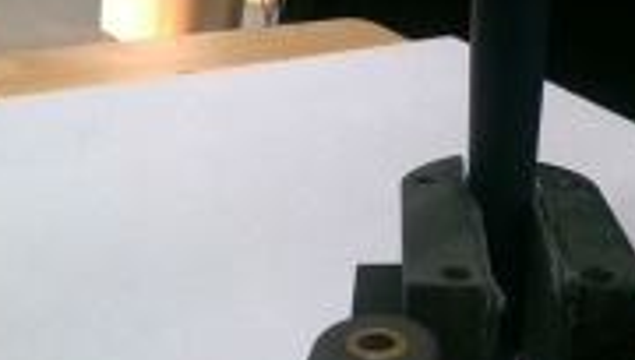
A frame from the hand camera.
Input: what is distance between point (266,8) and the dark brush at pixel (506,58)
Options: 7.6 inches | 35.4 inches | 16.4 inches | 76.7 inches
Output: 76.7 inches
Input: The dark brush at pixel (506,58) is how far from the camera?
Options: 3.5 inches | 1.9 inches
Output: 3.5 inches
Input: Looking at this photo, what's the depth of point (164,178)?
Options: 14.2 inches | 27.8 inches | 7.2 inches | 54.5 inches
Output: 14.2 inches
